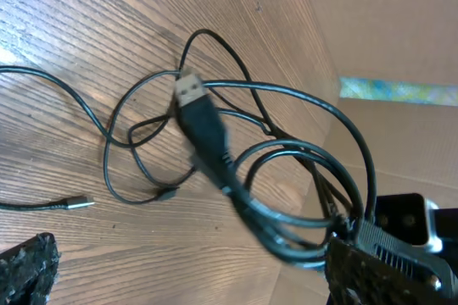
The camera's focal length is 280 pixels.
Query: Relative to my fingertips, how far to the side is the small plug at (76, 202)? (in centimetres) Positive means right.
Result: -12
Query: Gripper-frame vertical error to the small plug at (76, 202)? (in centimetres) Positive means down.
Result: 10
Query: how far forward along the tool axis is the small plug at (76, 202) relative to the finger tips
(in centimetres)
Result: 16
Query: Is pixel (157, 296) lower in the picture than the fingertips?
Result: yes
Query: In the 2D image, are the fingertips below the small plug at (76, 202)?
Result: yes
